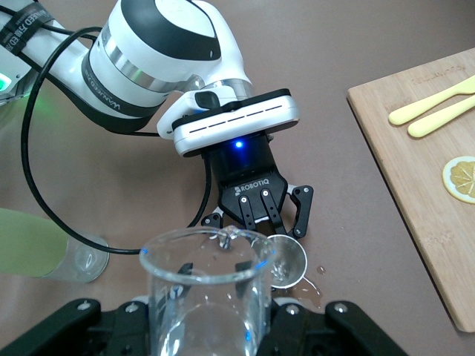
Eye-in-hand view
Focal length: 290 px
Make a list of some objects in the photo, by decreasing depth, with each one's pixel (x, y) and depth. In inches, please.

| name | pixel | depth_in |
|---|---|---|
| yellow knife | [403, 115] | 15.0 |
| glass of green liquid | [31, 245] | 12.8 |
| wooden cutting board | [441, 225] | 12.8 |

